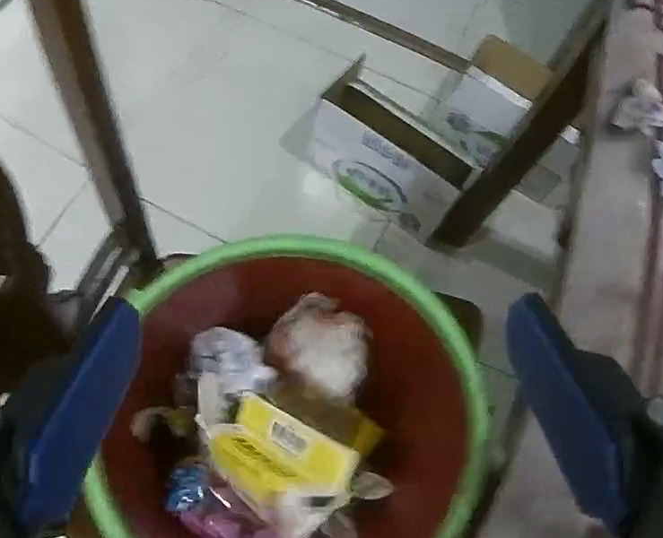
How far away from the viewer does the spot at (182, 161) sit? Approx. 44.3 inches
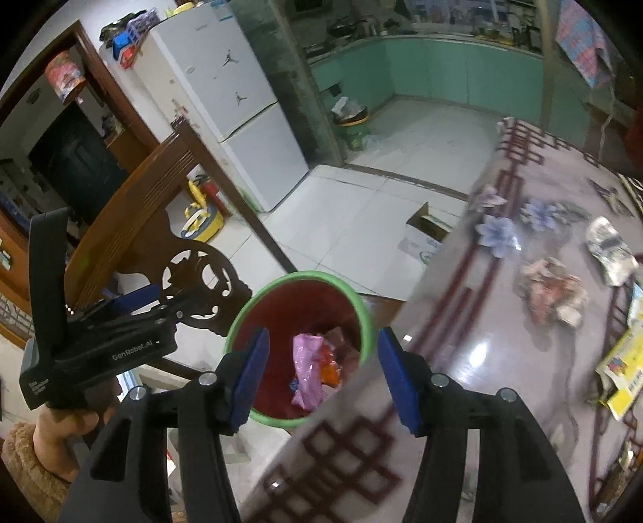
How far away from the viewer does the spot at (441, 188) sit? Approx. 50.2 inches
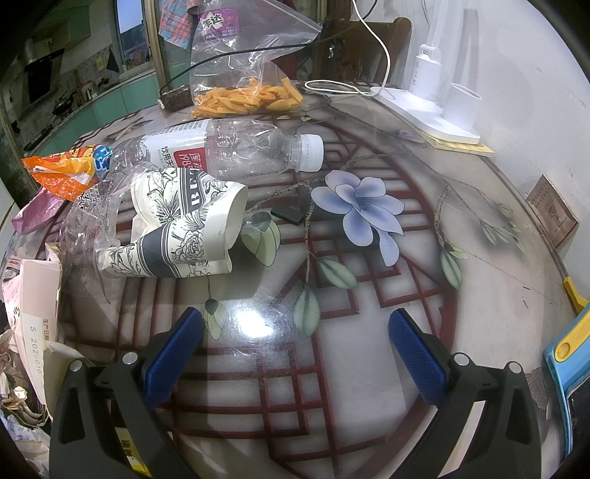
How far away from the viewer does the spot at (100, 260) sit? Approx. 3.8 inches
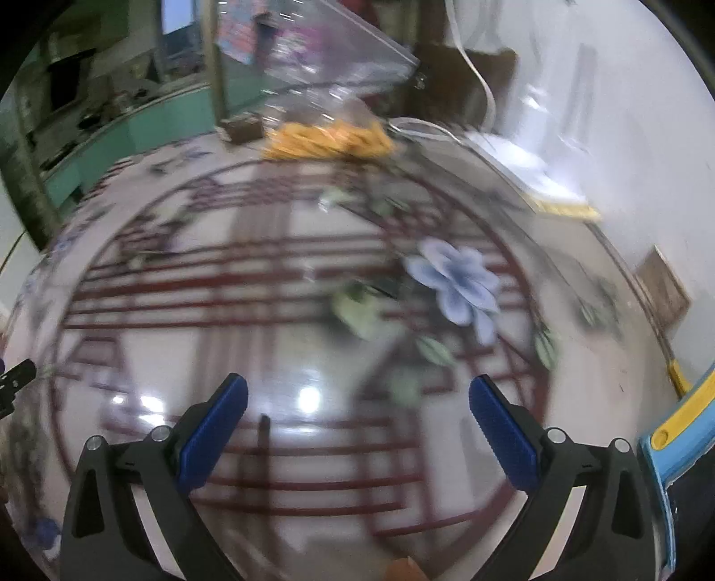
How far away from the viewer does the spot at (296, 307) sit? Approx. 6.7 inches
